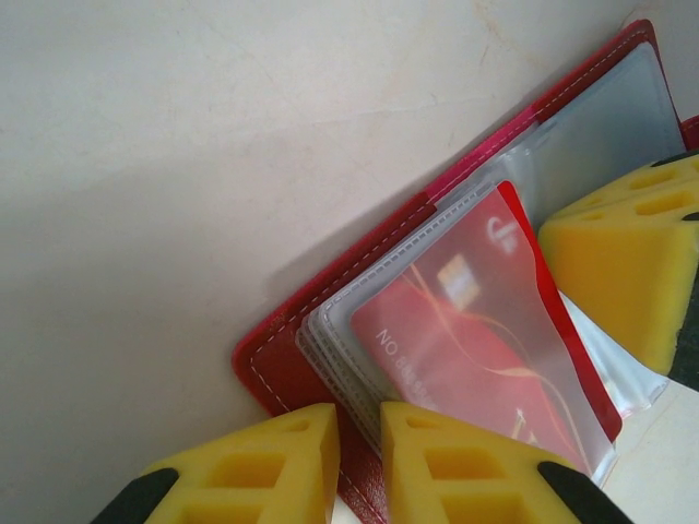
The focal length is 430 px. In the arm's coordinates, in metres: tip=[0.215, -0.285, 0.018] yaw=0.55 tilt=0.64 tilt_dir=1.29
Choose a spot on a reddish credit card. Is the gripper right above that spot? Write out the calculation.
Reddish credit card: at (460, 332)
Where the gripper would land: (357, 421)
Error right in the image: about 0.022 m
Error up in the image: about 0.018 m
Image right, in the arm's axes = (cos(yaw), sin(yaw)) = (cos(0.55), sin(0.55)) = (0.853, 0.523)
Image up, in the arm's axes = (-sin(yaw), cos(yaw)) = (-0.523, 0.853)
Move = error right * image right + error up * image up = 0.022 * (0.853, 0.523) + 0.018 * (-0.523, 0.853) = (0.009, 0.027) m
Goal = tip + move = (0.215, -0.285) + (0.009, 0.027) = (0.224, -0.258) m
Length of the move = sqrt(0.009^2 + 0.027^2) = 0.028 m
Lined up (within 0.02 m)? 0.028 >= 0.02, so no
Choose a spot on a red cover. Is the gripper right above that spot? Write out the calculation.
Red cover: at (270, 366)
Where the gripper would land: (357, 421)
Error right in the image: about -0.019 m
Error up in the image: about 0.014 m
Image right, in the arm's axes = (cos(yaw), sin(yaw)) = (cos(0.55), sin(0.55)) = (0.853, 0.523)
Image up, in the arm's axes = (-sin(yaw), cos(yaw)) = (-0.523, 0.853)
Move = error right * image right + error up * image up = -0.019 * (0.853, 0.523) + 0.014 * (-0.523, 0.853) = (-0.024, 0.002) m
Goal = tip + move = (0.215, -0.285) + (-0.024, 0.002) = (0.191, -0.283) m
Length of the move = sqrt((-0.024)^2 + 0.002^2) = 0.024 m
Lined up (within 0.02 m)? 0.024 >= 0.02, so no
